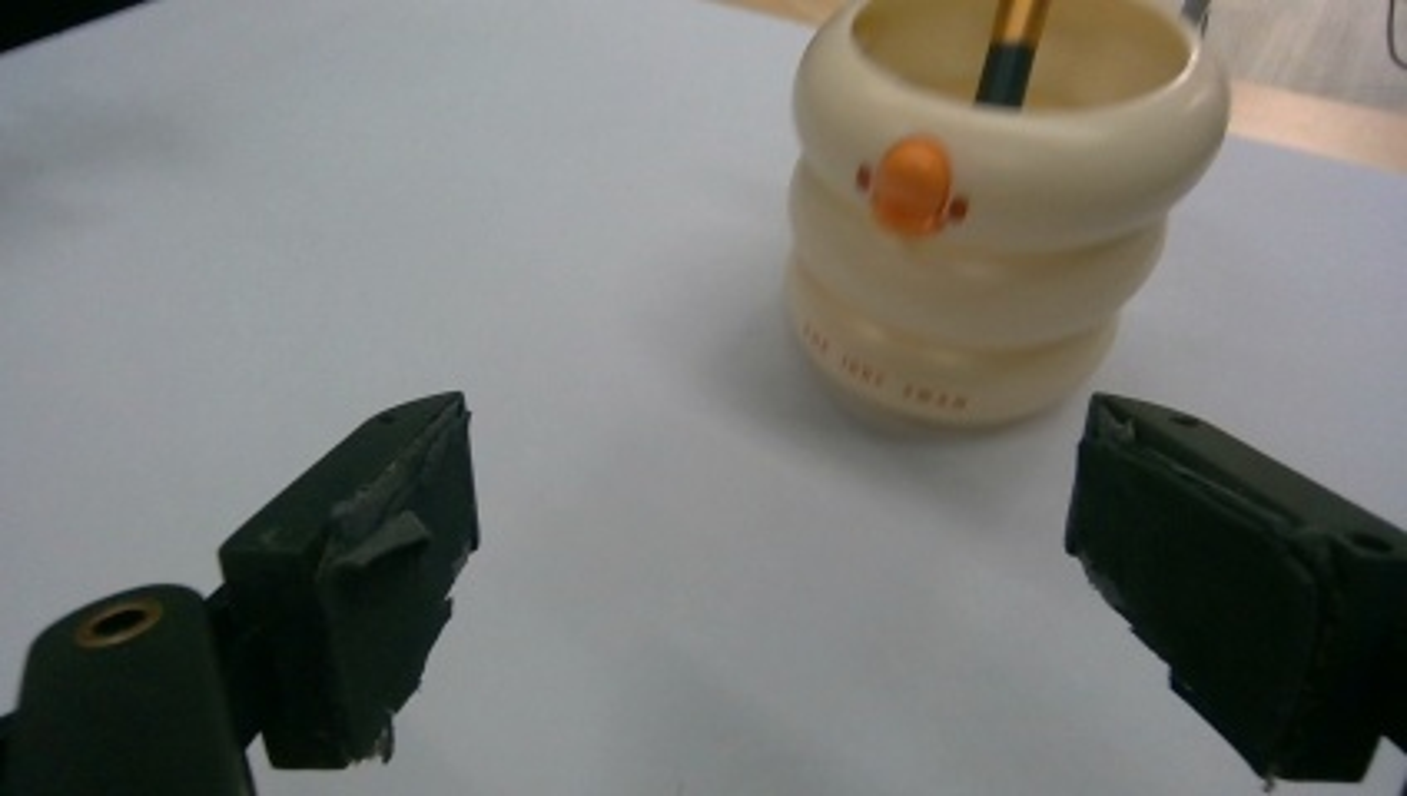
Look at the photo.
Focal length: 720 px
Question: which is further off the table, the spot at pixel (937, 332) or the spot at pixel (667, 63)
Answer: spot at pixel (937, 332)

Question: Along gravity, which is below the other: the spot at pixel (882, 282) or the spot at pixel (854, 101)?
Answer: spot at pixel (882, 282)

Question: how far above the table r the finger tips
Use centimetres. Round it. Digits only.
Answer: 9

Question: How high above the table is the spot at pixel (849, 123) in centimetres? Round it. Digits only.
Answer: 9

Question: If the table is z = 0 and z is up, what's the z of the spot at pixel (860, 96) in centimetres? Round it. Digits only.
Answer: 10

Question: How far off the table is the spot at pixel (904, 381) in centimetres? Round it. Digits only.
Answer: 2

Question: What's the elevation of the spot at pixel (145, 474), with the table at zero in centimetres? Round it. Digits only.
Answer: 0

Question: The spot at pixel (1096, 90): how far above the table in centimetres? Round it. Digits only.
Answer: 7

